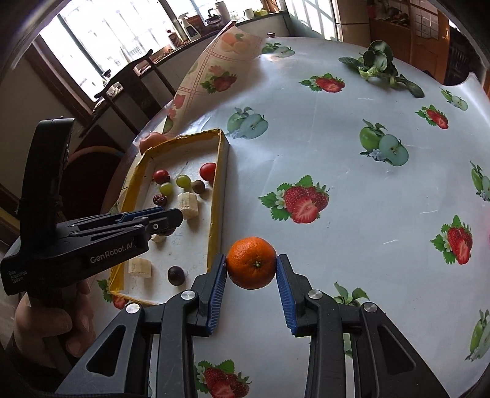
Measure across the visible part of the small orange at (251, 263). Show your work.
Physical size ≈ 3.5 cm
Opposite edges: (251, 237), (251, 289)
Apparent size = 289 - 237 = 52 px
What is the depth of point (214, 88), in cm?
39.6
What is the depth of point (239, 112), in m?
0.35
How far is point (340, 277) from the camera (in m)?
0.19
